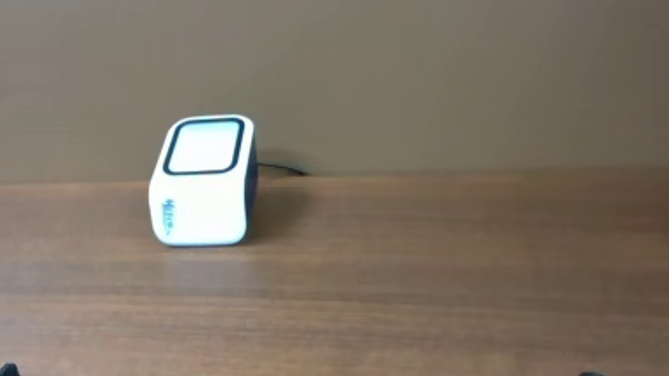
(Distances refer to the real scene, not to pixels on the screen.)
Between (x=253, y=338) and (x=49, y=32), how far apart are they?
1.403 ft

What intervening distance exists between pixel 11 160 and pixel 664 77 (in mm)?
734

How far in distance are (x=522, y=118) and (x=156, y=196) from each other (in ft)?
1.23

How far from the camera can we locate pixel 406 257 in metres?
0.48

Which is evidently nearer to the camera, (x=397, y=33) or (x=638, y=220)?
(x=638, y=220)

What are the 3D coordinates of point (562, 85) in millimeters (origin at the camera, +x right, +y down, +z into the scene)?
(225, -102, 575)

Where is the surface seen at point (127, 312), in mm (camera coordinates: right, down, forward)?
(-163, 98, 430)

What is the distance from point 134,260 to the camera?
0.50 metres

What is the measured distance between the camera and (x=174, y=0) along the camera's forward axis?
22.41 inches

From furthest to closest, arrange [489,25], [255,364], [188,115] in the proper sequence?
[188,115] → [489,25] → [255,364]

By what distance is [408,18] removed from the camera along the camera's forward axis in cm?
55.8

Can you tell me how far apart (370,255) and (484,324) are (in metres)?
0.12

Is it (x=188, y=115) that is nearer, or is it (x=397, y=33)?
(x=397, y=33)

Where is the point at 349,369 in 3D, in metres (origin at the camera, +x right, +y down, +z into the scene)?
(0.009, 0.117, 0.361)

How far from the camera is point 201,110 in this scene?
24.48 inches

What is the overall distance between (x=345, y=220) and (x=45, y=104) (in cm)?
38.3

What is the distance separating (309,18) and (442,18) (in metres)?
0.13

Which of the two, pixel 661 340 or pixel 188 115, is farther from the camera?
pixel 188 115

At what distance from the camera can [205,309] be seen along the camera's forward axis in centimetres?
42.7

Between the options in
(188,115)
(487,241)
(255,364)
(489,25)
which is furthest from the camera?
(188,115)

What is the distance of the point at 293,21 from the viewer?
1.868 feet

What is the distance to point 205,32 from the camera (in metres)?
0.58

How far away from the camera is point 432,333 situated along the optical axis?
1.277ft
